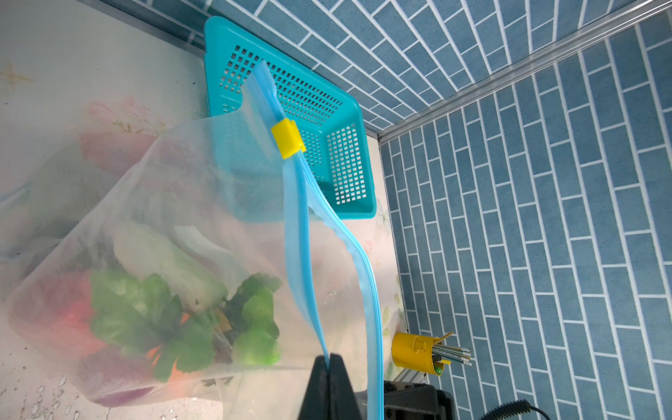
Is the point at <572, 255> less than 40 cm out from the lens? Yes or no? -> no
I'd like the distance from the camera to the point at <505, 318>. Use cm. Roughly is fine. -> 67
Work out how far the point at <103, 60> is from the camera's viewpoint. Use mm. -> 308
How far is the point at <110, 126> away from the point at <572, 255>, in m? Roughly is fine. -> 0.94
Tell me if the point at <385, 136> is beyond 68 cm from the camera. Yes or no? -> yes
